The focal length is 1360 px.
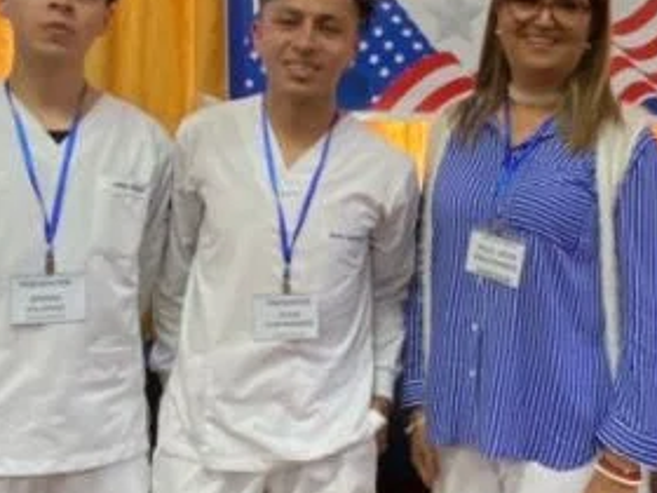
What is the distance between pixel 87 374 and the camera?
2240 millimetres

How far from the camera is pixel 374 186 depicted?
229 cm

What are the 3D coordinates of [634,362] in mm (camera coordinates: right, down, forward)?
(465, 176, 2032)

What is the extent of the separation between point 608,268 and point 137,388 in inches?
32.4

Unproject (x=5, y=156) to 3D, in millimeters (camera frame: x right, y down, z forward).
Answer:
(-517, -144, 2237)

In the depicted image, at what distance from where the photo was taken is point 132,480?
2303 millimetres

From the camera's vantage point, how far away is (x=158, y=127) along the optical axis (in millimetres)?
2403

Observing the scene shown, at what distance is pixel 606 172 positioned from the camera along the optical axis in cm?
207

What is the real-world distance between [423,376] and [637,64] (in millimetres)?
1263

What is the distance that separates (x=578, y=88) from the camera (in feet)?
6.99

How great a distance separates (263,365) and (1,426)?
43cm

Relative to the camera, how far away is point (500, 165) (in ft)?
7.00

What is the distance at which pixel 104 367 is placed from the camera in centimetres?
226

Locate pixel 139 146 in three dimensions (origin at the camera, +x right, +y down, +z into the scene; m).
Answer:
(-0.32, -0.17, 2.32)

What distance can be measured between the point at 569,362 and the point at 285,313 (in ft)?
1.56

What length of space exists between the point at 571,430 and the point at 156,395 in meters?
1.07

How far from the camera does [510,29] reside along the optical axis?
2136 millimetres

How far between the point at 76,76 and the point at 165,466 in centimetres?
67
